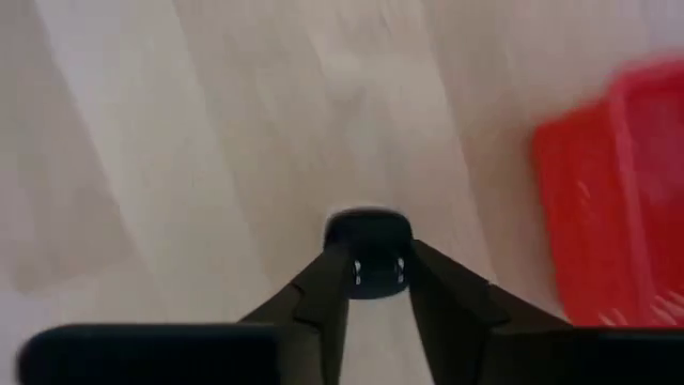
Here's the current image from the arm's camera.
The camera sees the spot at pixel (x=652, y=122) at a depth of 5.9in.
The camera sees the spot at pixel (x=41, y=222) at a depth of 5.1in.
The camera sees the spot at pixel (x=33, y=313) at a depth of 5.2in.
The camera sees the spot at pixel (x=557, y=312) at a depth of 6.0in.
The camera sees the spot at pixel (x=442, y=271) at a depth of 3.2in.
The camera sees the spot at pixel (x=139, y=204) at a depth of 5.3in.
